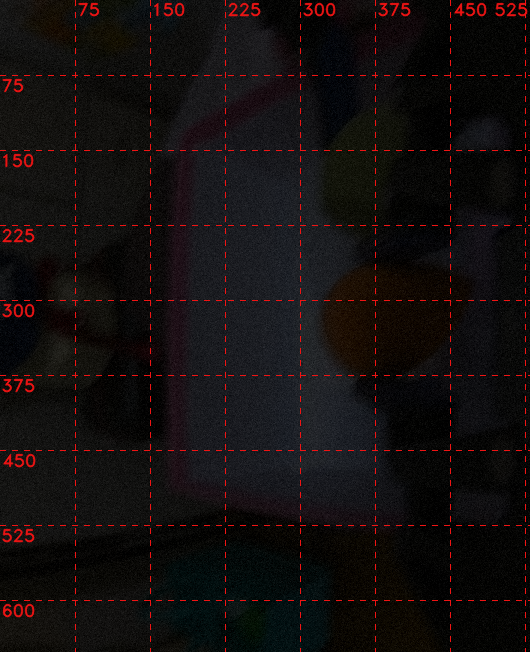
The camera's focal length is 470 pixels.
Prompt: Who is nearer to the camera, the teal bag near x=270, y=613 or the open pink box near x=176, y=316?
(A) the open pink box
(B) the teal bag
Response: A

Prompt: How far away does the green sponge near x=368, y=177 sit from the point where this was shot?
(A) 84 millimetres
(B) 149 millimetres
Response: B

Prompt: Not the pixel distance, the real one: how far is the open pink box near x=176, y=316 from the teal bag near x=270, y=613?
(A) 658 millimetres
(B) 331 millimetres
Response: A

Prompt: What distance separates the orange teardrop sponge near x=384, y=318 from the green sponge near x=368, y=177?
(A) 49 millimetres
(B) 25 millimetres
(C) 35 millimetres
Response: A

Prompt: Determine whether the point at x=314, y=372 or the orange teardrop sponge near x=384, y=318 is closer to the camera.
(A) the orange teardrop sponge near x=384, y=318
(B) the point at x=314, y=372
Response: A

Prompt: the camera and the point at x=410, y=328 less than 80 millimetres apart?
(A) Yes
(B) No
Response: B

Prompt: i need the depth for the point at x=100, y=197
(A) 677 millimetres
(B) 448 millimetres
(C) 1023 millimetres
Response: C

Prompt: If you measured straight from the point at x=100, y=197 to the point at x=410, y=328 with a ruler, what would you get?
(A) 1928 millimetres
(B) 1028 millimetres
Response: B

